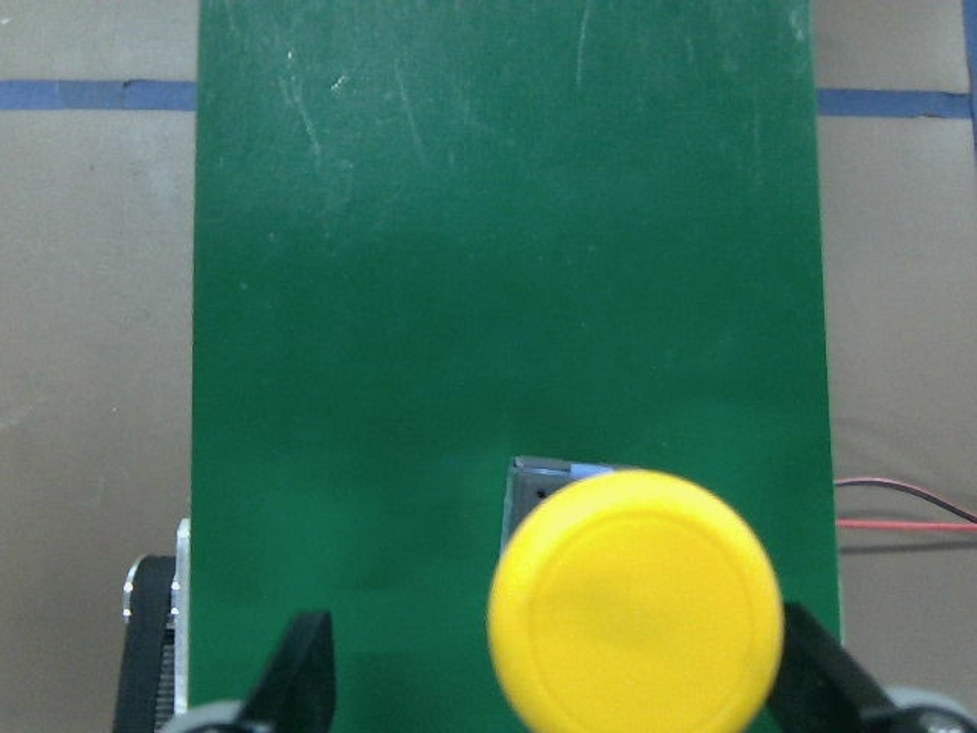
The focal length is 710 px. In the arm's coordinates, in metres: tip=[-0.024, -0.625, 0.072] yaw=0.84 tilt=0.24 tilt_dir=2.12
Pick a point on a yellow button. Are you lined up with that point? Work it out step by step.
Yellow button: pixel (635, 611)
Where the gripper would land: (544, 623)
Offset right in the picture ~ 0.013 m
Offset up in the picture ~ 0.010 m
Picture right, in the arm's axes = (cos(yaw), sin(yaw)) = (cos(0.84), sin(0.84)) = (0.667, 0.745)
Picture up, in the arm's axes = (-sin(yaw), cos(yaw)) = (-0.745, 0.667)
Move = offset right * picture right + offset up * picture up = 0.013 * (0.667, 0.745) + 0.010 * (-0.745, 0.667) = (0.001, 0.016) m
Target = tip + move = (-0.024, -0.625) + (0.001, 0.016) = (-0.023, -0.609) m
Length of the move = sqrt(0.001**2 + 0.016**2) = 0.016 m
Lined up (within 0.02 m)? 0.016 < 0.02, so yes
